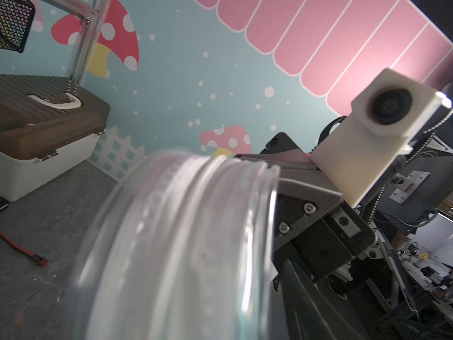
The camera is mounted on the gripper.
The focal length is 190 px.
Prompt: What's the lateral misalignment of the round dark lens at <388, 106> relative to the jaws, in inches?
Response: Right 3.9 inches

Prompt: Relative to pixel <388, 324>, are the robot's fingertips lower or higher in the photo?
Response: Higher

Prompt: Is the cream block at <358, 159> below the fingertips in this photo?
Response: No

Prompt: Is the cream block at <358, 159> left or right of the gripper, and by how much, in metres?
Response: Right 0.095 metres

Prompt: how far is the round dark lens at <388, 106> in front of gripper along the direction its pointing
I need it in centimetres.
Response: Around 5.3 centimetres

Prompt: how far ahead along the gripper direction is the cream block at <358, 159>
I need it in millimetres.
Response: Around 57 millimetres

